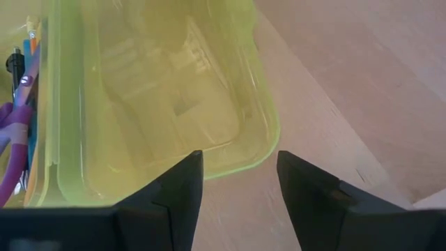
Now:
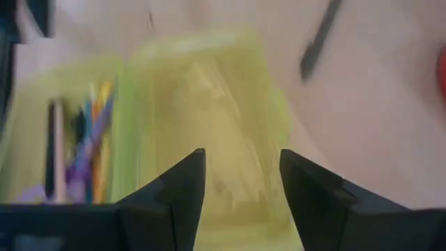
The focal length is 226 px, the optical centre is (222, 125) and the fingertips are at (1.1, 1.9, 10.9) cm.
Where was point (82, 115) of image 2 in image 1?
[20, 55]
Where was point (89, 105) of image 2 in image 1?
[27, 42]
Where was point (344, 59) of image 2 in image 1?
out of view
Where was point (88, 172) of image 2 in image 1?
[31, 111]
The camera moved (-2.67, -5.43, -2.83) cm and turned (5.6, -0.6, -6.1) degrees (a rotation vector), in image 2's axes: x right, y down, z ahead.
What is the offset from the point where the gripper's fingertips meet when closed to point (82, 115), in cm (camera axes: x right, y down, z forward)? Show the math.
Same point in image 1: (20, 55)
Lens distortion: small
With the camera's turn undone = (20, 55) rotated by (-5.6, 0.6, 6.1) degrees = (37, 59)
Disparity in y = 59 - 115 = -56 px
Pixels from centre = 59 - 125 = -66 px
Depth = (focal length × move down - pixels from centre × move ahead) / disparity = (226 × (-5.43) - (-66) × (-2.83)) / (-56) = (-1227.18 - 186.78) / (-56) = -1413.96 / (-56) = 25.2 cm
Right of the camera ≈ -15.8 cm
Down from the camera ≈ -1.1 cm
Offset = (right, down, depth) - fingertips = (-15.8, -1.1, 25.2) - (1.1, 1.9, 10.9) = (-16.9, -3.0, 14.3) cm
Is that point where the fingertips would close? no
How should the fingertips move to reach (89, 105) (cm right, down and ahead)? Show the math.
Same point in image 1: (27, 42)
Lens distortion: small
With the camera's turn undone = (27, 42) rotated by (-5.6, 0.6, 6.1) degrees = (46, 48)
Disparity in y = 48 - 105 = -57 px
Pixels from centre = 48 - 125 = -77 px
Depth = (focal length × move down - pixels from centre × move ahead) / disparity = (226 × (-5.43) - (-77) × (-2.83)) / (-57) = (-1227.18 - 217.91) / (-57) = -1445.09 / (-57) = 25.4 cm
Right of the camera ≈ -15.1 cm
Down from the camera ≈ -2.3 cm
Offset = (right, down, depth) - fingertips = (-15.1, -2.3, 25.4) - (1.1, 1.9, 10.9) = (-16.2, -4.2, 14.5) cm
Is that point where the fingertips would close? no
